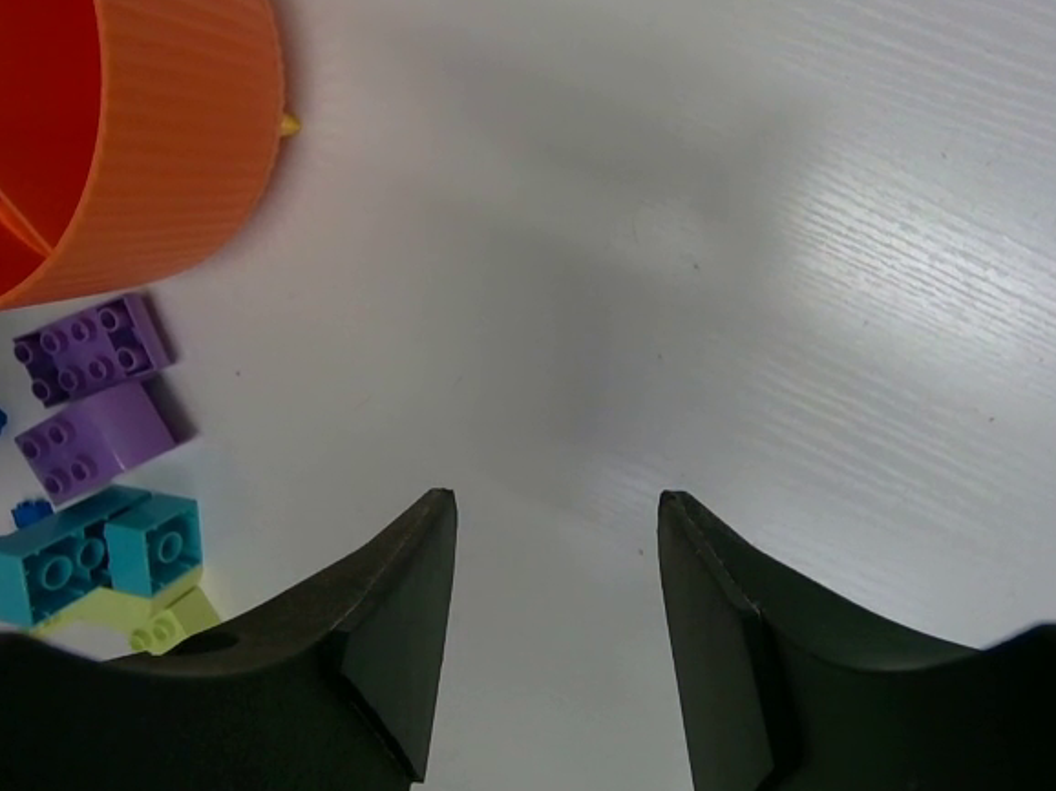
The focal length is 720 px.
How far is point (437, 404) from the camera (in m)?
0.28
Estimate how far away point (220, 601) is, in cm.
32.8
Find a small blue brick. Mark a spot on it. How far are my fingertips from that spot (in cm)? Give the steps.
Where the fingertips would meet: pixel (555, 506), depth ≈ 14.9 cm
Small blue brick: pixel (156, 537), depth ≈ 29.9 cm
Forward = object depth − fingertip depth = 29.9 − 14.9 = 15.0 cm
Right of the fingertips ≈ -17.0 cm
Down from the fingertips ≈ 3.6 cm
Total distance = √(forward² + right² + down²) = √(15.0² + (-17.0)² + 3.6²) = 23.0 cm
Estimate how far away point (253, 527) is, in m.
0.31
